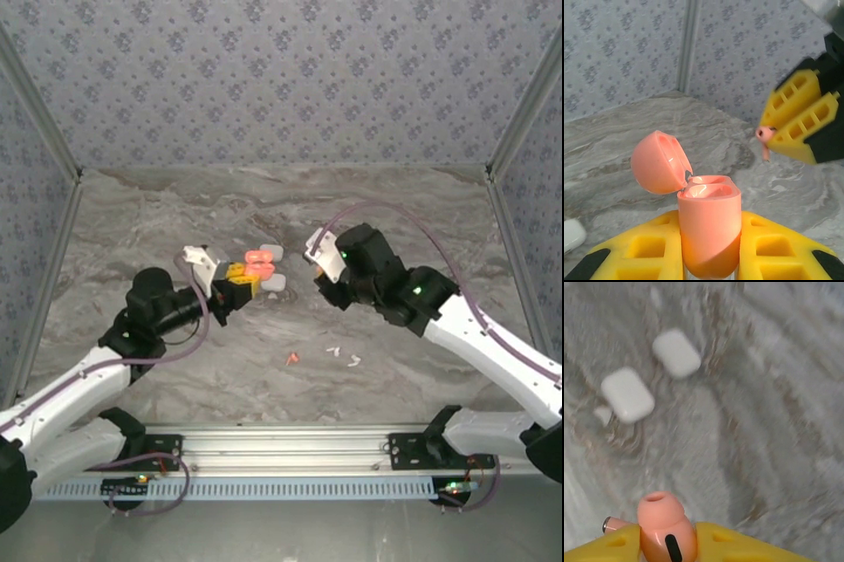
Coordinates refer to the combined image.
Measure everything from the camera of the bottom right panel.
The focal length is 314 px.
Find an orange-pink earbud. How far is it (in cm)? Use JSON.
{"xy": [666, 536], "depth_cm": 8.2}
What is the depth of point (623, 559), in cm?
7.0
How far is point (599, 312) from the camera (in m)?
0.383
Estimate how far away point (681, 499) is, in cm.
33.1
